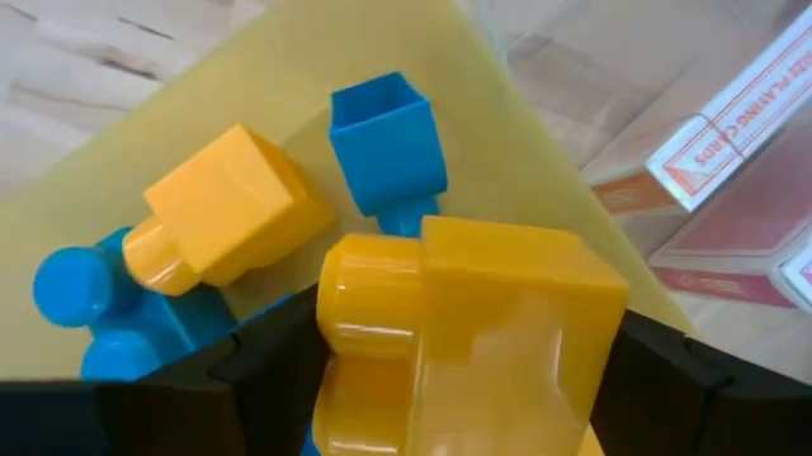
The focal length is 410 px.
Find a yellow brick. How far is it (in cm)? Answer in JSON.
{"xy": [470, 331], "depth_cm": 7.9}
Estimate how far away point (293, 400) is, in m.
0.078
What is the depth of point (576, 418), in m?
0.083
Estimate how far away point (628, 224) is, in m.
0.183
